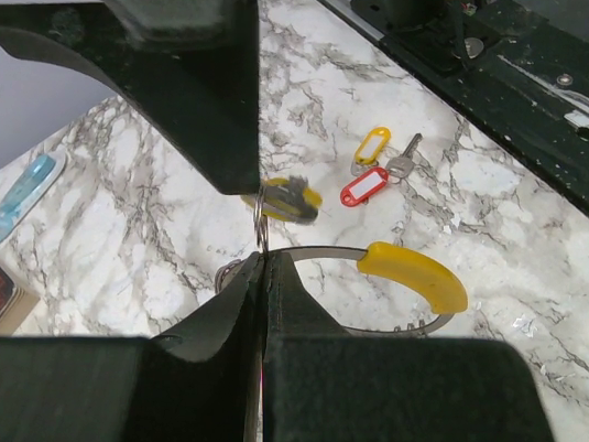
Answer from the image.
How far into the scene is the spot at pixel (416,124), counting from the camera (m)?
0.417 metres, roughly.
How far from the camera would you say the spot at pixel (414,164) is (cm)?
The spot at pixel (414,164) sits about 39.4 centimetres away.
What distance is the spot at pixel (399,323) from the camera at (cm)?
That's 32.7 centimetres.
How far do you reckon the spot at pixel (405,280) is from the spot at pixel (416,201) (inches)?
8.6 inches or so.
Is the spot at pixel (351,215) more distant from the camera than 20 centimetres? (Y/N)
Y.
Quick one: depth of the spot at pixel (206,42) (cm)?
It's 6.2 centimetres away.
